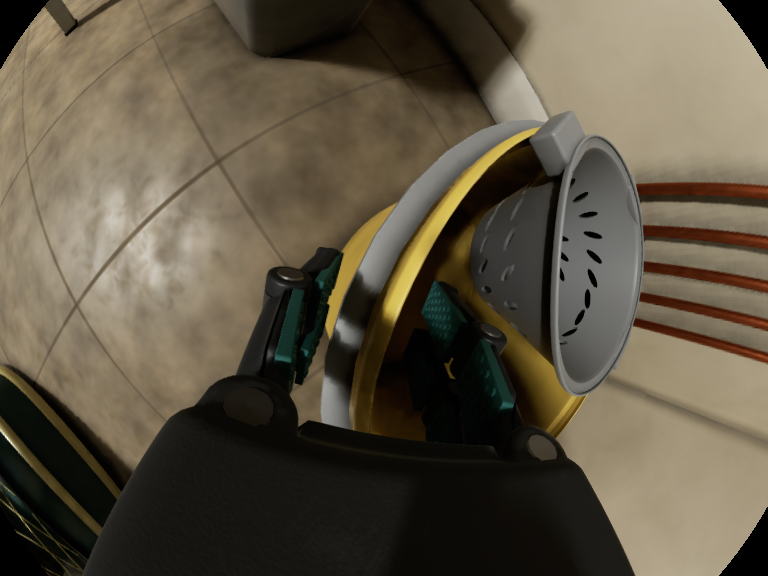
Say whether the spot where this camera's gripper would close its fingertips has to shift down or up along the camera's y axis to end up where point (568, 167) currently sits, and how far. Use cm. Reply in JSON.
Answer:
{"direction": "up", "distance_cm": 8.9}

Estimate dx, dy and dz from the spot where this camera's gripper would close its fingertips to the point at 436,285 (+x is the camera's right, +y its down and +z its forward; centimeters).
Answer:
(3.1, -1.9, 0.6)

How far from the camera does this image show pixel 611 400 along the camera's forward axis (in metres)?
0.524

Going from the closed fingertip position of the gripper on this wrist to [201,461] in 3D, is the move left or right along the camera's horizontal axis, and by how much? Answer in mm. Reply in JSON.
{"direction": "left", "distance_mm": 17}

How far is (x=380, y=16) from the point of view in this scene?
1.045 ft

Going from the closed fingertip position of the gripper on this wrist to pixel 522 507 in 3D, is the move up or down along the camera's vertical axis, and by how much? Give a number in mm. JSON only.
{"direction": "down", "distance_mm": 16}

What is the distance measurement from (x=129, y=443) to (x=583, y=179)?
76.5cm

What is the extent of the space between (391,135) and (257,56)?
260 mm

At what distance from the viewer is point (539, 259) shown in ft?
0.478

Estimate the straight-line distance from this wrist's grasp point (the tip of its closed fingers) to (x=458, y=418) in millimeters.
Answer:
60

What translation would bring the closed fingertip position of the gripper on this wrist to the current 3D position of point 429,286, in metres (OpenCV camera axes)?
(0.078, -0.020, 0.299)

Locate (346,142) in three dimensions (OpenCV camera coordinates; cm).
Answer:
(-5.5, -21.2, 34.6)

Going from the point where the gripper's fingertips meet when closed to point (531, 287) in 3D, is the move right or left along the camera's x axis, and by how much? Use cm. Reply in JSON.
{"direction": "right", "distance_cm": 10.1}

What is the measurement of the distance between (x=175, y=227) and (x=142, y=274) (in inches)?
3.33

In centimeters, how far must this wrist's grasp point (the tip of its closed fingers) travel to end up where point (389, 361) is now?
30.9

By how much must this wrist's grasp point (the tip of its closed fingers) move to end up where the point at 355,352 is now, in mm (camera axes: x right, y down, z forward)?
(-11, 16, 8)

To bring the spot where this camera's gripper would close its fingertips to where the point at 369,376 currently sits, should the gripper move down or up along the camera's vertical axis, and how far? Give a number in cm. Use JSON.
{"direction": "down", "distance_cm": 2.2}

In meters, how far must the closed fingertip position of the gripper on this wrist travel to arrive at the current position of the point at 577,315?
0.260

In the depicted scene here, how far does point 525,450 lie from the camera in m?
0.041

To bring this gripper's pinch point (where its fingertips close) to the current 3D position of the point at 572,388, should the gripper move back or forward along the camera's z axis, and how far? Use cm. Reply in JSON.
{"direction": "forward", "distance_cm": 3.2}
